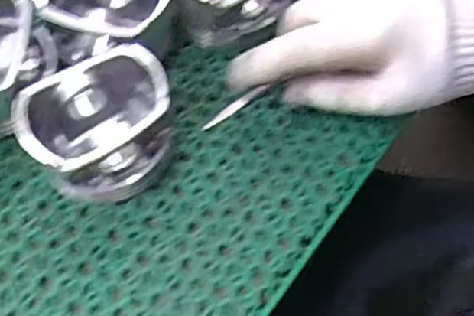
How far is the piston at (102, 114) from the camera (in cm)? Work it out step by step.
Endpoints: (11, 121), (172, 121)
Physical size ~ 8.7 cm
Size in the image = 172 - 11 = 161 px
Focal length ~ 590 px
Depth = focal length * physical size / size in the image = 590 * 8.7 / 161 = 31.9 cm
